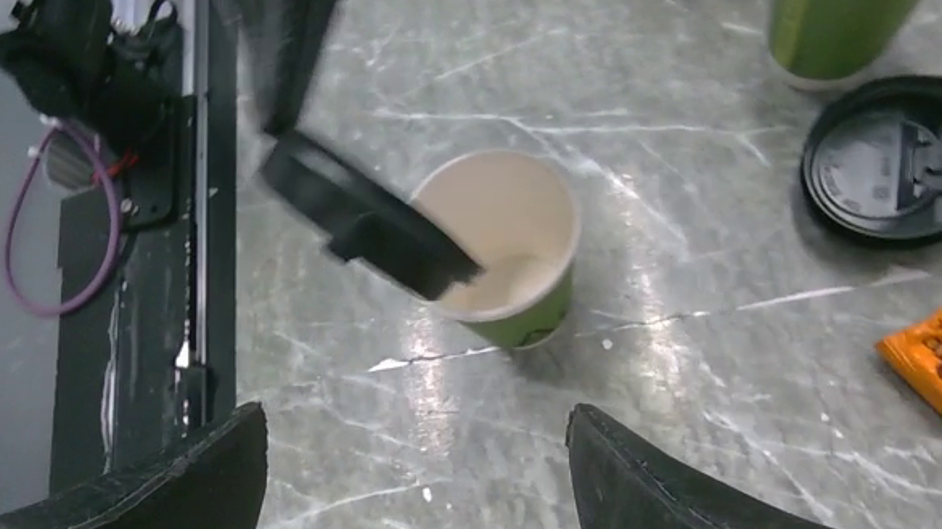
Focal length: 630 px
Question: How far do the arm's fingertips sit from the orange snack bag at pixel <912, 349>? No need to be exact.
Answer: Roughly 30cm.

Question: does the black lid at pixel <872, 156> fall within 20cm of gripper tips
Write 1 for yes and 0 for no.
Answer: 0

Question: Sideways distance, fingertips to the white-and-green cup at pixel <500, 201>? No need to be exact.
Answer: It's 4cm right.

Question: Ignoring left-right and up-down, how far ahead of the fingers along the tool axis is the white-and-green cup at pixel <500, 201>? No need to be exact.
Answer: It's 19cm.

